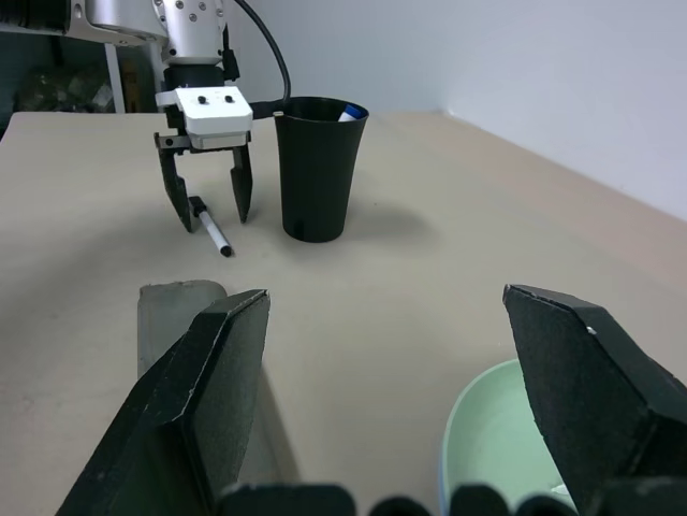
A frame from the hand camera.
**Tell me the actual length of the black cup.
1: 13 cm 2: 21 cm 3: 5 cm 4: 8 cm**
1

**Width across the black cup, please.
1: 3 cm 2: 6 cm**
2

